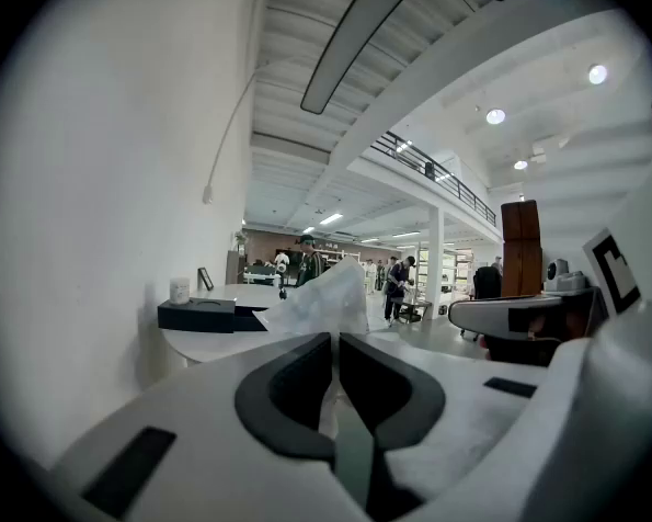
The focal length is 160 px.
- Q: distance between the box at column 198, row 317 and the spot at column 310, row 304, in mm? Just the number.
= 493
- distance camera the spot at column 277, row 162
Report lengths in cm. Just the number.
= 246
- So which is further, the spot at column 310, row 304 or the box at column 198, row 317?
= box at column 198, row 317
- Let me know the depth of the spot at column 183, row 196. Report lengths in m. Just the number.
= 0.58
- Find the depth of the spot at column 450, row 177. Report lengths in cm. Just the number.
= 346
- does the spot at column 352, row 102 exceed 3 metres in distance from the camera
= no
